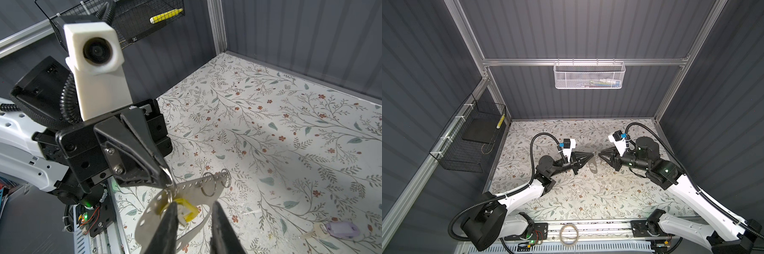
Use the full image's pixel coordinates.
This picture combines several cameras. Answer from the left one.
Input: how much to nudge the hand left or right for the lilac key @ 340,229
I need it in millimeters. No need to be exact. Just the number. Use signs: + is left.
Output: -267
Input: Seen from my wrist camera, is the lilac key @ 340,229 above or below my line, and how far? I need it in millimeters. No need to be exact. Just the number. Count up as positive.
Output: -211
